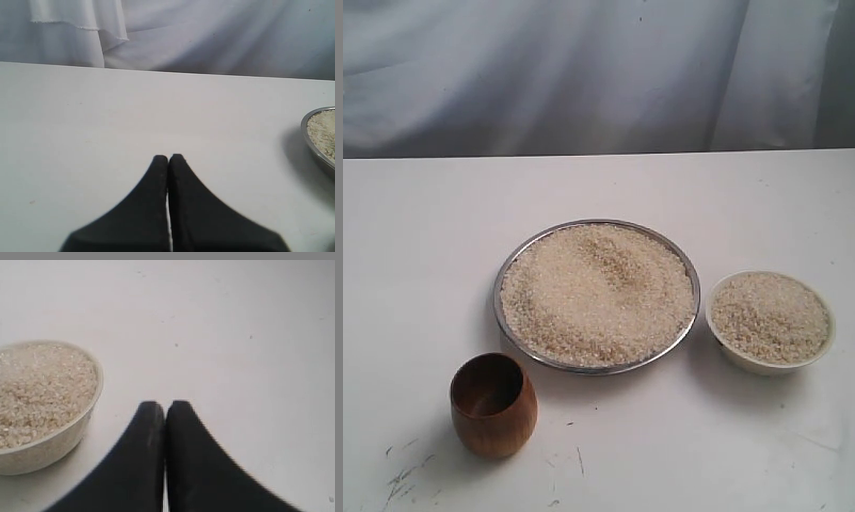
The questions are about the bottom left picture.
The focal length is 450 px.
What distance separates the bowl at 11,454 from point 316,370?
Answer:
around 28.0 centimetres
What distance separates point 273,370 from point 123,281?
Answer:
around 25.2 centimetres
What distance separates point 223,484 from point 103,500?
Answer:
around 2.1 centimetres
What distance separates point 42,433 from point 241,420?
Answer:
around 16.1 centimetres
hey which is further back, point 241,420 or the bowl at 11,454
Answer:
point 241,420
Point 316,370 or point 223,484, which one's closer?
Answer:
point 223,484
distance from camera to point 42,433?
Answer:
around 31.4 centimetres
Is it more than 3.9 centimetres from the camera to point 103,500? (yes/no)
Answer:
yes
